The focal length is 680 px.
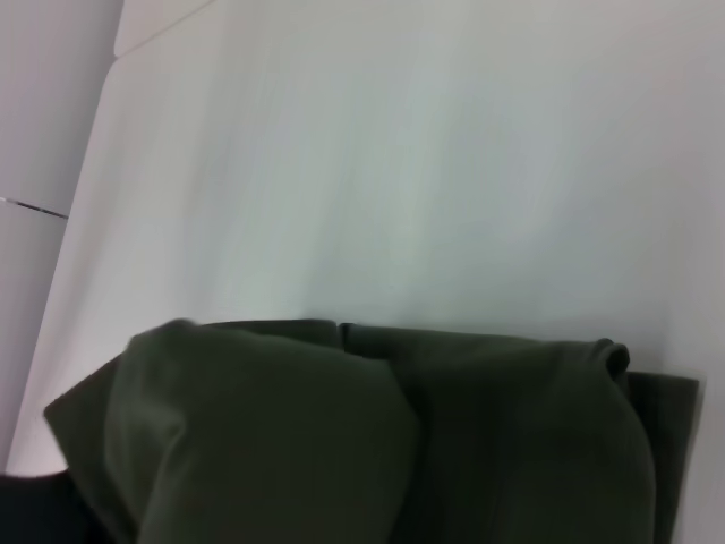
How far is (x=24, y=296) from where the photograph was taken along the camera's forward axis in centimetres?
91.0

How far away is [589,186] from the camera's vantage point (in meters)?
0.305

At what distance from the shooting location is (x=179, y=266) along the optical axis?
1.948 feet

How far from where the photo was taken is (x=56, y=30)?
2.927 ft

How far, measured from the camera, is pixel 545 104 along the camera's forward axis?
1.097ft

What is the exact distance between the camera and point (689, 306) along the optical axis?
259mm

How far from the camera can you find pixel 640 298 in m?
0.274

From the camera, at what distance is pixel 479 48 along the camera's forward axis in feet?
1.243

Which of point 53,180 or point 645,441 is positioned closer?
point 645,441

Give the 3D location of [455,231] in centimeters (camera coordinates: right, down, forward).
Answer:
(4.5, -2.3, 35.9)

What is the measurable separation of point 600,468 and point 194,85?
21.77 inches

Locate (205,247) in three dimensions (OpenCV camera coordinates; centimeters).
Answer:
(-13.4, -2.3, 56.6)

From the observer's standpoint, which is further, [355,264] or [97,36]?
[97,36]

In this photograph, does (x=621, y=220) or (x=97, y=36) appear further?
(x=97, y=36)

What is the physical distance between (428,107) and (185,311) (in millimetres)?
280

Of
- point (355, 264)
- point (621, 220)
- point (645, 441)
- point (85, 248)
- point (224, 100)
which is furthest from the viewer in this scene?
point (85, 248)

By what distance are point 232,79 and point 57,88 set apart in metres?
0.420

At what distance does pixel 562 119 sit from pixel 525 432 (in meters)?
0.152

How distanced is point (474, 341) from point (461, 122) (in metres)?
0.132

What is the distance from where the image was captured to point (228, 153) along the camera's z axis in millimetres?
577

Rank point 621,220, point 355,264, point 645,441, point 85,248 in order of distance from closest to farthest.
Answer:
1. point 645,441
2. point 621,220
3. point 355,264
4. point 85,248

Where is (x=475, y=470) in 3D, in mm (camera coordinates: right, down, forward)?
(40, 75, 262)

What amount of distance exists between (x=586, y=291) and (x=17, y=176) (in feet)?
2.677
